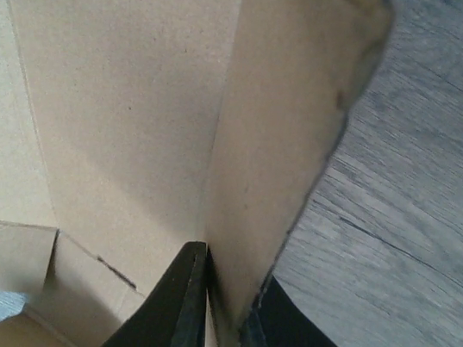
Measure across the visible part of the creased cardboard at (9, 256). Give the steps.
Physical span ~ 3.8 cm
Opposite edges: (5, 290), (14, 224)
Span in pixels = sqrt((14 - 5)**2 + (290 - 224)**2) = 67 px
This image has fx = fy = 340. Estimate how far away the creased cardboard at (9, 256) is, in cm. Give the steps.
Distance = focal length * physical span / span in pixels = 340 * 3.8 / 67 = 19.3 cm
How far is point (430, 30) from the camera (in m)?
0.215
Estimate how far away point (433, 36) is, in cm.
21.5
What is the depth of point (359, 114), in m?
0.214
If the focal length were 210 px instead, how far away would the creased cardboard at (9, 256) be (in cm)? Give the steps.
Distance = focal length * physical span / span in pixels = 210 * 3.8 / 67 = 11.9 cm
